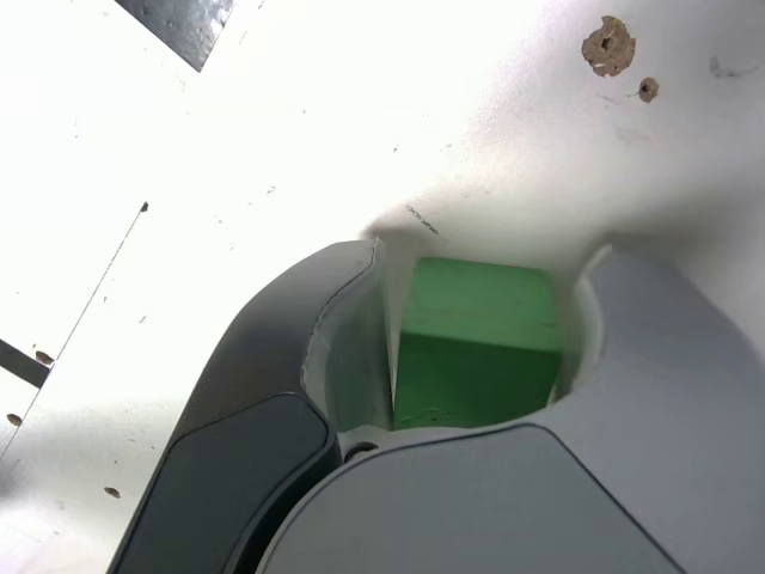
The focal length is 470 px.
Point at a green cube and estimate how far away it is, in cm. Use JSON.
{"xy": [479, 352], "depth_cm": 11.9}
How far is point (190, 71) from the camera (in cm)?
13.2
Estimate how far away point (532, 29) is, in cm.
11.1
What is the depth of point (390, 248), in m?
0.151
